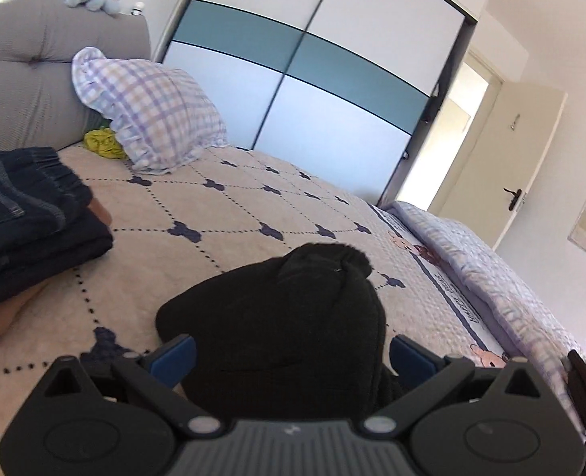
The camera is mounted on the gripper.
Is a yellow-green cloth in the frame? Yes.
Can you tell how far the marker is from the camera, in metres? No marker in this image.
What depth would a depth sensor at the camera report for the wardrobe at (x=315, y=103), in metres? 1.61
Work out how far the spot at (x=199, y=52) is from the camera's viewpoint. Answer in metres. 1.44
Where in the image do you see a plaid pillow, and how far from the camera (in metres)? (x=149, y=112), 0.62 m
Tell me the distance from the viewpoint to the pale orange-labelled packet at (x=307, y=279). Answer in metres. Pale orange-labelled packet not visible.
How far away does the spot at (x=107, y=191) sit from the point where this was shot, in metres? 0.48
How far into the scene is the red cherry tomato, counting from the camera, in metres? Can't see any red cherry tomato.
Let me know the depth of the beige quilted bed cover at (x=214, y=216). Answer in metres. 0.58
